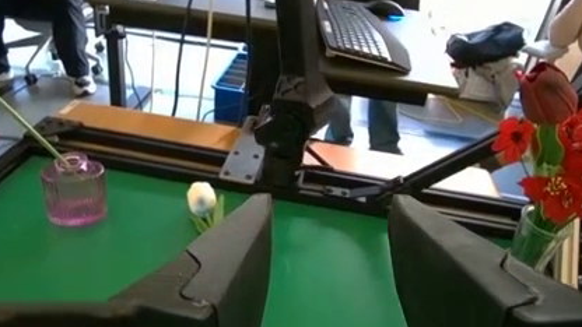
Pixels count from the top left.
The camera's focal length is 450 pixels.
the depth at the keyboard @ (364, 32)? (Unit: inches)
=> 39.8 in
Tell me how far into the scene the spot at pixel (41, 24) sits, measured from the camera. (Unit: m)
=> 2.409 m
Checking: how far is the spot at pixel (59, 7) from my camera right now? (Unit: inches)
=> 88.5 in
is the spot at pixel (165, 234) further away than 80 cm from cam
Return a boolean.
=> false
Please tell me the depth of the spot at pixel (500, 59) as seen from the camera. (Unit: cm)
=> 286.9 cm
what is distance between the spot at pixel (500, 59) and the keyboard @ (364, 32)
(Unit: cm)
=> 223.1 cm
